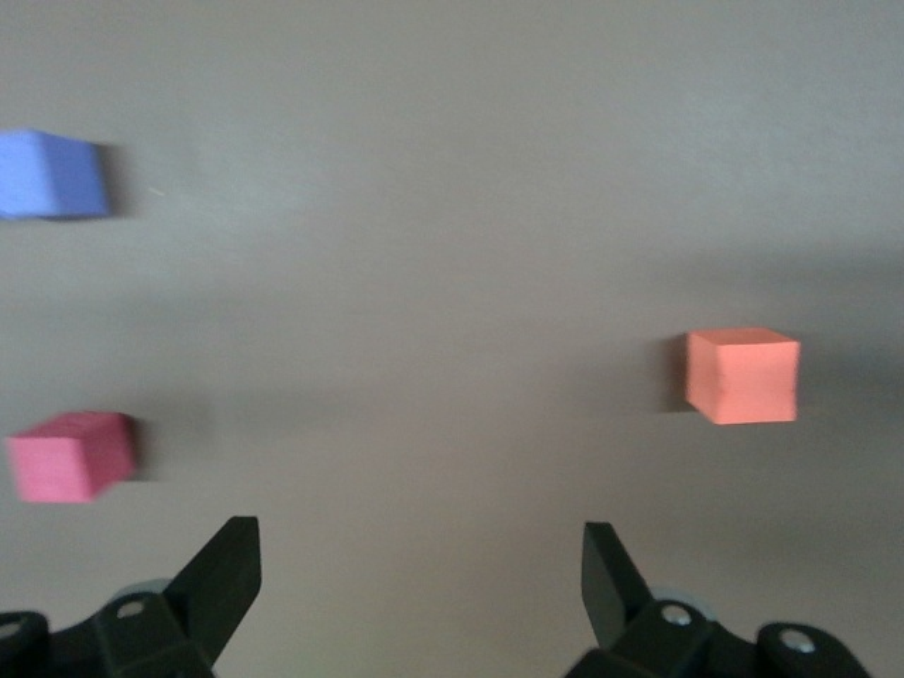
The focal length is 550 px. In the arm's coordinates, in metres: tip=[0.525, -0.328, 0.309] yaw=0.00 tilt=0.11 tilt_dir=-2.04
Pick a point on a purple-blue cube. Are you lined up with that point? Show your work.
Purple-blue cube: pixel (51, 180)
Spot straight below the gripper: (462, 348)
Error right in the image ~ -0.303 m
Error up in the image ~ 0.144 m
Image right, in the arm's axes = (cos(yaw), sin(yaw)) = (cos(0.00), sin(0.00)) = (1.000, 0.000)
Image up, in the arm's axes = (-sin(yaw), cos(yaw)) = (0.000, 1.000)
Move = error right * image right + error up * image up = -0.303 * (1.000, 0.000) + 0.144 * (0.000, 1.000) = (-0.303, 0.144) m
New position = tip + move = (0.525, -0.328) + (-0.303, 0.144) = (0.222, -0.184) m
Distance to move = sqrt((-0.303)**2 + 0.144**2) = 0.335 m
Lined up (within 0.02 m)? 0.335 >= 0.02, so no
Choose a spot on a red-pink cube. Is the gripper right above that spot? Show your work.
Red-pink cube: pixel (74, 455)
Spot straight below the gripper: (462, 348)
Error right in the image ~ -0.322 m
Error up in the image ~ -0.075 m
Image right, in the arm's axes = (cos(yaw), sin(yaw)) = (cos(0.00), sin(0.00)) = (1.000, 0.000)
Image up, in the arm's axes = (-sin(yaw), cos(yaw)) = (0.000, 1.000)
Move = error right * image right + error up * image up = -0.322 * (1.000, 0.000) + (-0.075) * (0.000, 1.000) = (-0.322, -0.075) m
New position = tip + move = (0.525, -0.328) + (-0.322, -0.075) = (0.203, -0.403) m
Distance to move = sqrt((-0.322)**2 + (-0.075)**2) = 0.331 m
Lined up (within 0.02 m)? 0.331 >= 0.02, so no
